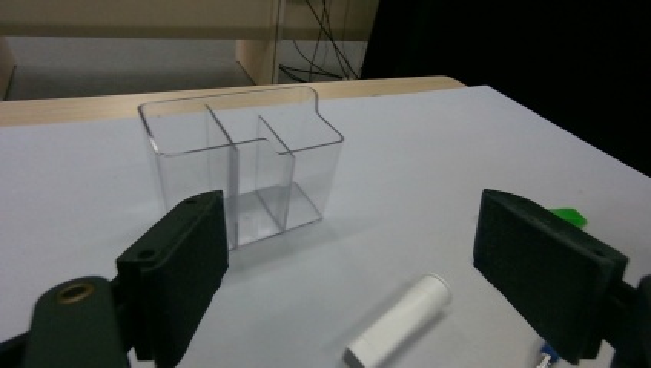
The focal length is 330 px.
Query: Camera distance of the stick near (399, 318) in inches?
Result: Approximately 8.5 in.
Query: What's the depth of the surface at (427, 200) in this frame in inches?
Result: Approximately 13.8 in.
Query: Judging from the image, how far is the surface at (427, 200) from the stick near (399, 318) in inches?
Result: Approximately 6.4 in.
Query: Depth estimate for the surface at (240, 59), please. I need it in inches.
Result: Approximately 84.6 in.
Query: Report the point-to-point distance between the surface at (106, 166) and the surface at (464, 164). I need it in inches.
Result: Approximately 15.5 in.
